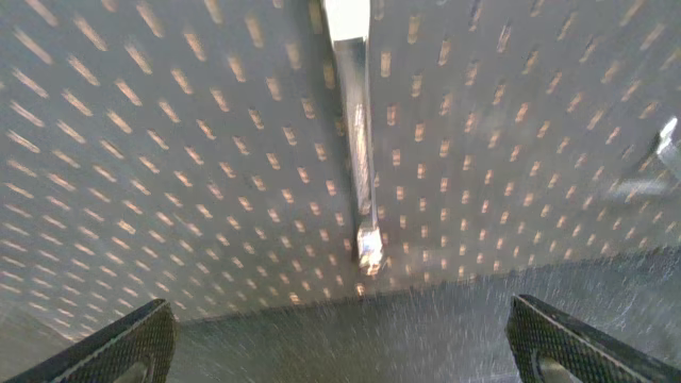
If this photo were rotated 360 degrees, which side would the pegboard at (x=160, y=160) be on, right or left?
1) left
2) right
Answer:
1)
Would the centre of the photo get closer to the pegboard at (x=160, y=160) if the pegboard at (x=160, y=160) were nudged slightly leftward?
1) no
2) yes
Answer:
1)
